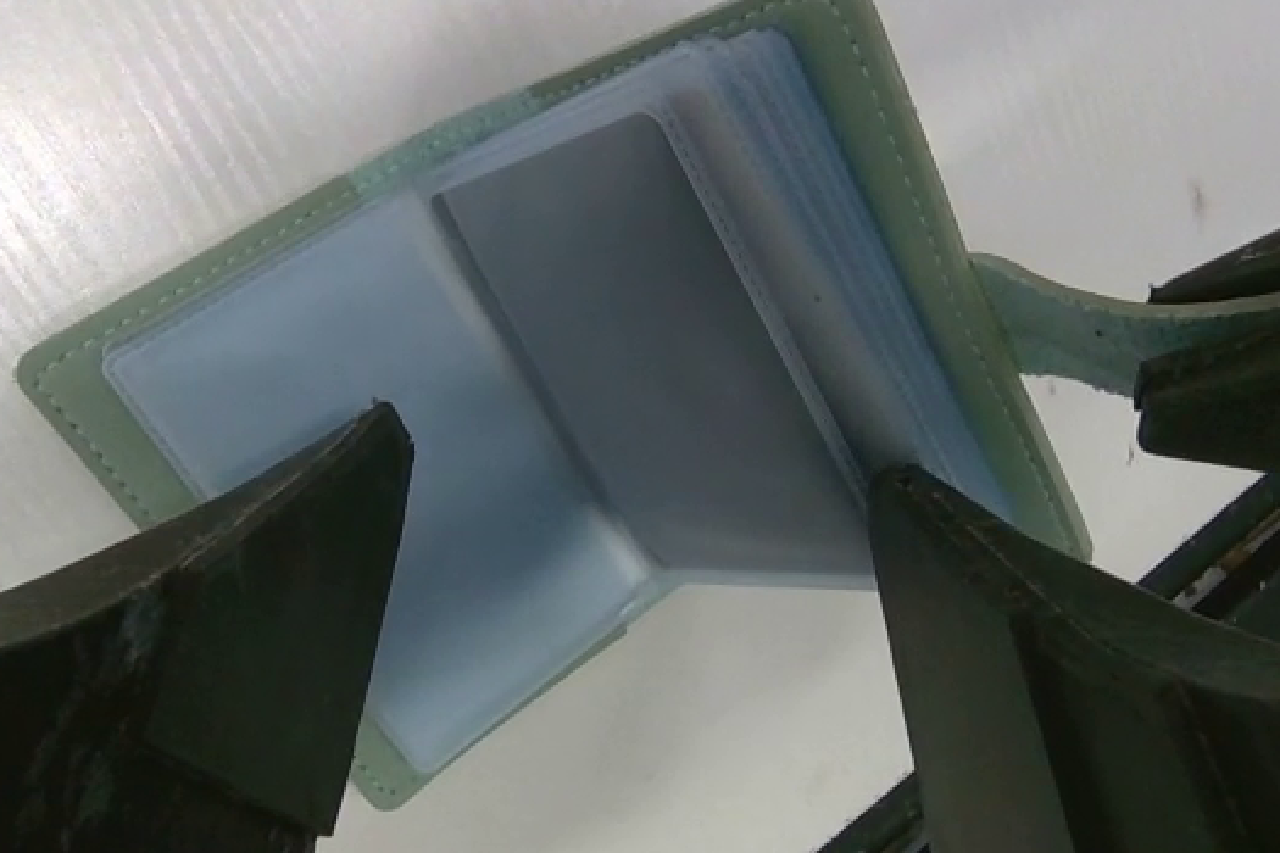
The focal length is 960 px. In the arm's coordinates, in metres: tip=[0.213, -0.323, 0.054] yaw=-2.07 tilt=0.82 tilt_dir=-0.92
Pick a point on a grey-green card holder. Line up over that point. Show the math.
Grey-green card holder: at (910, 186)
Where the gripper would land: (565, 442)
Error right in the picture: about 0.025 m
Error up in the picture: about 0.044 m
Picture right, in the arm's axes = (cos(yaw), sin(yaw)) = (cos(-2.07), sin(-2.07)) = (-0.479, -0.878)
Picture up, in the arm's axes = (-sin(yaw), cos(yaw)) = (0.878, -0.479)
Move = error right * picture right + error up * picture up = 0.025 * (-0.479, -0.878) + 0.044 * (0.878, -0.479) = (0.027, -0.043) m
New position = tip + move = (0.213, -0.323) + (0.027, -0.043) = (0.240, -0.366) m
Distance to move = sqrt(0.027^2 + (-0.043)^2) = 0.051 m
Lined up before moving (within 0.02 m)? 0.051 >= 0.02, so no
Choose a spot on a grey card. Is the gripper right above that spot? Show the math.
Grey card: at (644, 359)
Where the gripper would land: (565, 442)
Error right in the picture: about 0.006 m
Error up in the picture: about 0.019 m
Picture right, in the arm's axes = (cos(yaw), sin(yaw)) = (cos(-2.07), sin(-2.07)) = (-0.479, -0.878)
Picture up, in the arm's axes = (-sin(yaw), cos(yaw)) = (0.878, -0.479)
Move = error right * picture right + error up * picture up = 0.006 * (-0.479, -0.878) + 0.019 * (0.878, -0.479) = (0.014, -0.014) m
New position = tip + move = (0.213, -0.323) + (0.014, -0.014) = (0.227, -0.337) m
Distance to move = sqrt(0.014^2 + (-0.014)^2) = 0.01980 m
Lined up (within 0.02 m)? 0.01980 < 0.02, so yes
